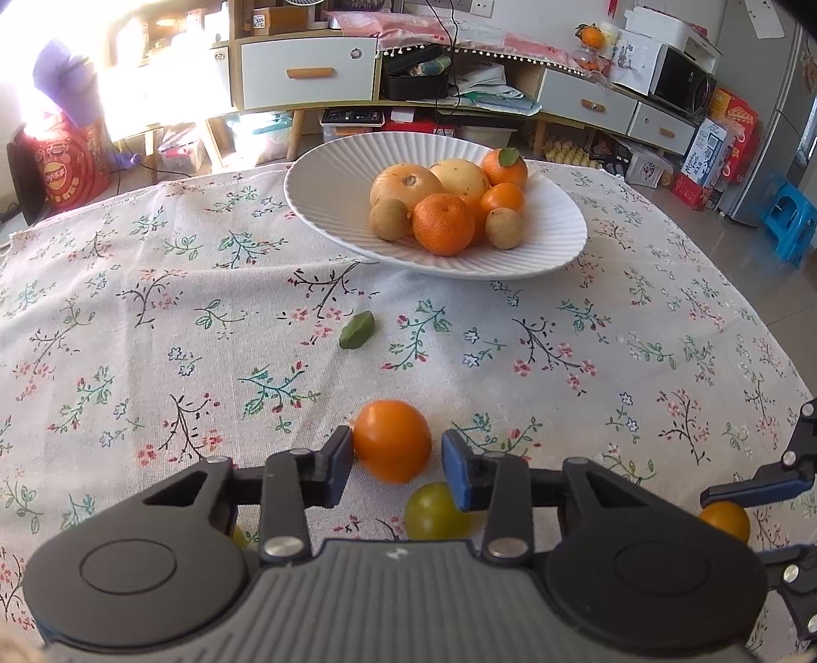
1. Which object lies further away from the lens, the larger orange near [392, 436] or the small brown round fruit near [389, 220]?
small brown round fruit
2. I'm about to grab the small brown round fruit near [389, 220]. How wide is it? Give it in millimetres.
24
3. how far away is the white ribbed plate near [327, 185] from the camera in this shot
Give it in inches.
9.8
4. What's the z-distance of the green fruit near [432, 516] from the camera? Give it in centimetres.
13.1
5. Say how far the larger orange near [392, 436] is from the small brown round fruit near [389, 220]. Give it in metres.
0.127
